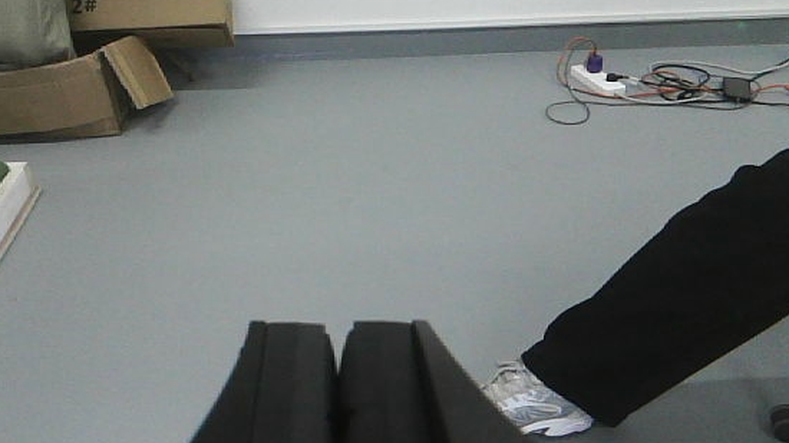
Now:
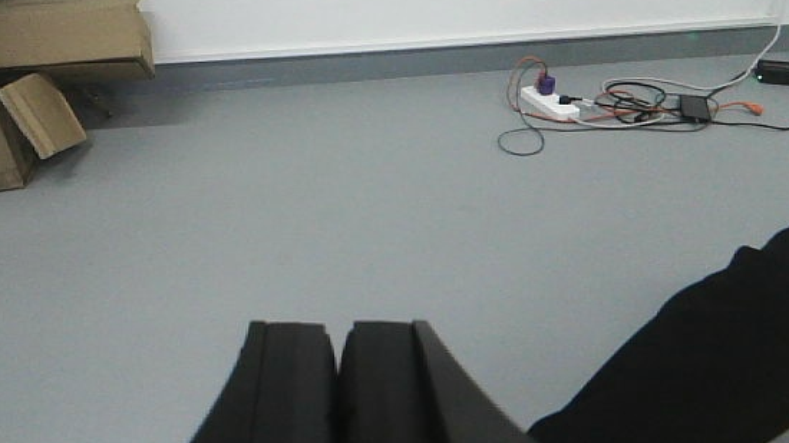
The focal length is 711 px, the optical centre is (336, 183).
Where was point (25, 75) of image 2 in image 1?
[123, 36]
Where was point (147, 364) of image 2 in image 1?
[228, 275]
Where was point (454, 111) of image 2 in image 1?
[506, 84]
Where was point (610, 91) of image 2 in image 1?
[656, 71]
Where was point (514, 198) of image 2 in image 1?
[557, 159]
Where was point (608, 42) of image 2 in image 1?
[658, 27]
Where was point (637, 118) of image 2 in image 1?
[680, 95]
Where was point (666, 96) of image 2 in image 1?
[710, 78]
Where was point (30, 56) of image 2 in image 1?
[128, 20]
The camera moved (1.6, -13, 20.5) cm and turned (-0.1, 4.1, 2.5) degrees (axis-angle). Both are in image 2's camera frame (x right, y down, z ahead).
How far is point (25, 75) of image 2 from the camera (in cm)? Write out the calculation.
Match in image 1: (123, 36)
Lens distortion: small
Without the rotation = (123, 36) rotated by (0.1, -4.1, -2.5) degrees = (60, 42)
Shift in x = 60 − 25 = 35 px
Pixels from centre = 60 − 336 = -276 px
Depth = (focal length × move right − pixels from centre × move ahead) / shift = (711 × 1.6 − (-276) × 20.5) / 35 = (1137.6 − (-5658)) / 35 = 6795.6 / 35 = 194.2 cm
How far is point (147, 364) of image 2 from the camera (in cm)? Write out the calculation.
Match in image 1: (228, 275)
Lens distortion: small
Without the rotation = (228, 275) rotated by (0.1, -4.1, -2.5) degrees = (180, 281)
Shift in y = 281 − 364 = -83 px
Pixels from centre = 281 − 183 = 98 px
Depth = (focal length × move down − pixels from centre × move ahead) / shift = (711 × (-13) − 98 × 20.5) / (-83) = (-9243 − 2009) / (-83) = -11252 / (-83) = 135.6 cm
